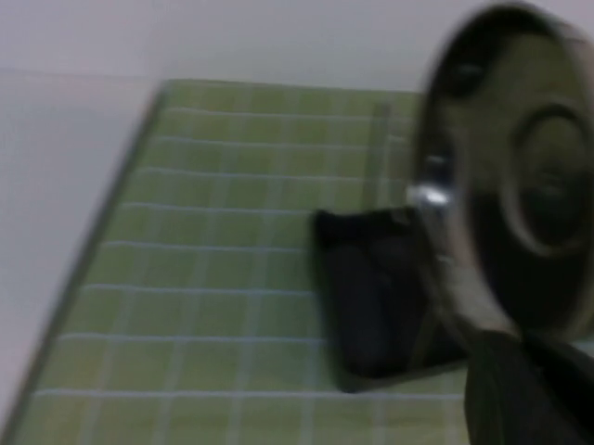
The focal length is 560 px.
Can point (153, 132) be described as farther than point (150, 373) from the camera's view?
Yes

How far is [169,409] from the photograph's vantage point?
1.320ft

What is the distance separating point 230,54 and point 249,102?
0.05 meters

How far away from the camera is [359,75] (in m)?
0.61

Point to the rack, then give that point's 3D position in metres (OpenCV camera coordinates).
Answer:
(371,297), at (0.065, 0.056, 0.467)

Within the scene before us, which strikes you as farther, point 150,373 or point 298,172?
point 298,172

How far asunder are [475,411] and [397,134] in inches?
19.87

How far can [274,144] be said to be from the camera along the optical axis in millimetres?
579

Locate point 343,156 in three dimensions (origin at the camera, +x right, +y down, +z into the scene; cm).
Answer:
(5.1, -7.5, 56.9)

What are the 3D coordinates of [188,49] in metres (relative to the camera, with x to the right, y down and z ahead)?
(-0.112, -0.194, 0.605)

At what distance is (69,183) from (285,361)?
0.906ft

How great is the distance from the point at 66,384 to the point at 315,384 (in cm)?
18.2

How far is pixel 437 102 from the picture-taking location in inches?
15.13

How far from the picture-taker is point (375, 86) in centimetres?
62.3

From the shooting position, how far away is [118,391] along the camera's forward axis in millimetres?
410

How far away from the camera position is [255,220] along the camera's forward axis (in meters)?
0.52

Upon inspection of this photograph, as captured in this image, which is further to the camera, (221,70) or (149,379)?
(221,70)

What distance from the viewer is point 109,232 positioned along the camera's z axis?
501 mm

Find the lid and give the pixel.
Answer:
(520,185)
